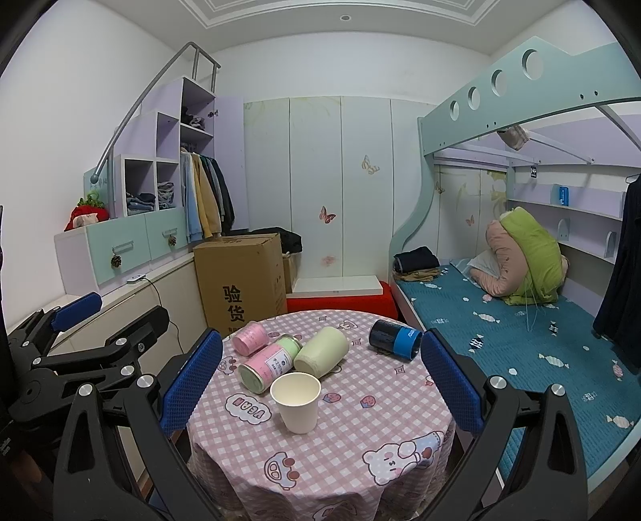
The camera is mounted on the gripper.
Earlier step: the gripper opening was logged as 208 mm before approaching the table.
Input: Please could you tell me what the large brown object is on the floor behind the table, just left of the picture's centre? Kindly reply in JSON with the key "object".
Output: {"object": "cardboard box"}
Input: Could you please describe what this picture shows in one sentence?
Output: Two black grippers with blue pads reach toward a round table with a pink checked cloth holding cups and cylindrical containers, in a bedroom with a bunk bed, open wardrobe shelves and a cardboard box.
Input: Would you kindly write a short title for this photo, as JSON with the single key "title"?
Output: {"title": "Robot Grippers at a Table in a Pastel Bedroom"}
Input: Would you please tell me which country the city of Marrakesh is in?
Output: Marrakesh is in Morocco.
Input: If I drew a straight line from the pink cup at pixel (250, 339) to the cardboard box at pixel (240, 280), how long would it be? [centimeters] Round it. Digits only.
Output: 80
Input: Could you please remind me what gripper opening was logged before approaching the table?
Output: The logged gripper opening was 208 mm.
